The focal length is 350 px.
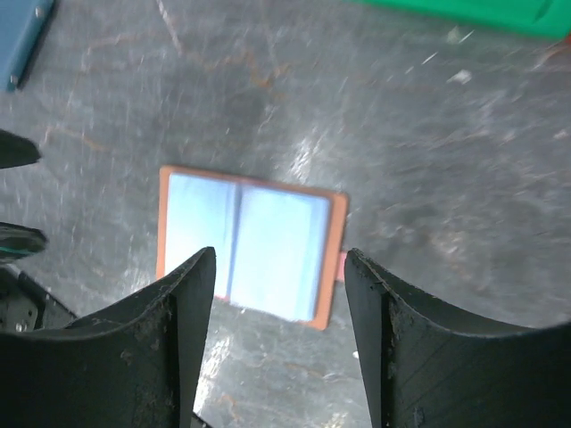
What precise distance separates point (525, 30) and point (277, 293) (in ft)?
0.728

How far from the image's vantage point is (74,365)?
0.160ft

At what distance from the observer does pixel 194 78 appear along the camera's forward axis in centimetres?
28.1

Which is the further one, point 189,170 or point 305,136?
point 189,170

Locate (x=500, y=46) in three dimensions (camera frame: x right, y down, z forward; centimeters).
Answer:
(12.7, -9.9, 20.4)

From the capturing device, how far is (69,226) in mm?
358

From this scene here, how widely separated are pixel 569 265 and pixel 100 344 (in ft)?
0.819

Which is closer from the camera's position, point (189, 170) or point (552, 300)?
point (552, 300)

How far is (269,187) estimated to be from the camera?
0.268m

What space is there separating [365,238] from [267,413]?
0.178 metres

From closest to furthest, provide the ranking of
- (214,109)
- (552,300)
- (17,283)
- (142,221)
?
(552,300)
(214,109)
(142,221)
(17,283)

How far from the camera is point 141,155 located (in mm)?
311

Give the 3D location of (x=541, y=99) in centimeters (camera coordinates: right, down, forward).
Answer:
(14.9, -6.7, 20.0)

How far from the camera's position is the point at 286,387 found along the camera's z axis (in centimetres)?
28.9

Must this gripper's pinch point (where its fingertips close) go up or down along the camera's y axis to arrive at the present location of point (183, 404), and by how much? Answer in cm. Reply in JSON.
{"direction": "down", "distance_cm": 3.7}

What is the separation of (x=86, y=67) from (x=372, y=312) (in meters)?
0.345

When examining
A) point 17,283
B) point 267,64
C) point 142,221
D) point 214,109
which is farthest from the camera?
point 17,283

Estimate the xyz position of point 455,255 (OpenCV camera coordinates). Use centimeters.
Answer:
(11.3, 2.6, 22.8)

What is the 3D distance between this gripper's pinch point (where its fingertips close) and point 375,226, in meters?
0.116

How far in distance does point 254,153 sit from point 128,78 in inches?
5.49

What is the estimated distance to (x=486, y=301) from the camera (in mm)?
225

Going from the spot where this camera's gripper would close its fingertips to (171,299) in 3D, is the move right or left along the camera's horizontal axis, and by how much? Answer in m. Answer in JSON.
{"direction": "left", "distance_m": 0.028}

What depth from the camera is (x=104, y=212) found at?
0.337 m

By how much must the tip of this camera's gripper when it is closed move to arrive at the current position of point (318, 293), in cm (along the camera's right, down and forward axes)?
(2.7, 4.1, 11.0)

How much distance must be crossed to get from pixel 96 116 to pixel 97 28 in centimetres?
7.6

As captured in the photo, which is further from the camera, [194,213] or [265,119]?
[194,213]

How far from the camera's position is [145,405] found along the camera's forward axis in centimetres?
7.4
